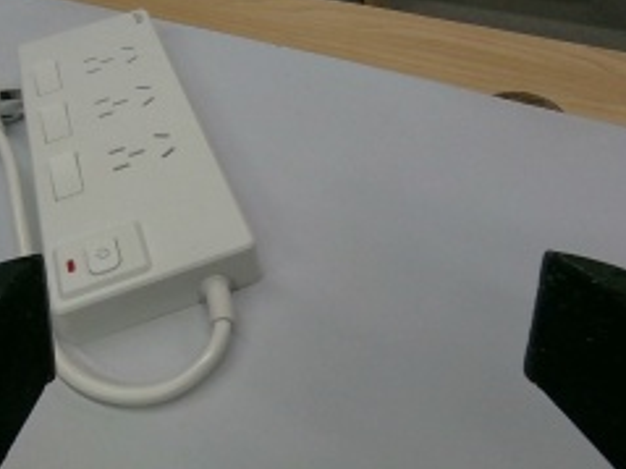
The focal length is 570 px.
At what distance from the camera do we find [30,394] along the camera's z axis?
82 mm

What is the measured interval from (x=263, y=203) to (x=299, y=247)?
0.033 meters

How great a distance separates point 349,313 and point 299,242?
4.3 centimetres

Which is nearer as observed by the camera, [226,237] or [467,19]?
[226,237]

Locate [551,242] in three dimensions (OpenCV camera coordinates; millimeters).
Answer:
(100, 3, 258)

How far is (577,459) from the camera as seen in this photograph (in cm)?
19.9

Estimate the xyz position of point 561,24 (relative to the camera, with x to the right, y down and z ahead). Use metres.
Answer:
(0.598, -0.510, 1.472)

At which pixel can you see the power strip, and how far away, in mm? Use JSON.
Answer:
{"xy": [124, 184], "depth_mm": 252}

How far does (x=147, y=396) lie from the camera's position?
207 mm

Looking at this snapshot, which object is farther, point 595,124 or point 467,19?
point 467,19

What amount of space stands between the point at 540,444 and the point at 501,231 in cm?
9.4

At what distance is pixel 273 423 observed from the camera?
207mm

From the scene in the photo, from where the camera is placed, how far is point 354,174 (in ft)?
0.945

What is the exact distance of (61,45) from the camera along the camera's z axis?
331 millimetres

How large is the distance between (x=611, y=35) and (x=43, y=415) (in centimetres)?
155.9

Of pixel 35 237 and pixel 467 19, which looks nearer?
pixel 35 237

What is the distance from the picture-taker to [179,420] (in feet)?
0.679

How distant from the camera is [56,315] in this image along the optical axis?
212 millimetres
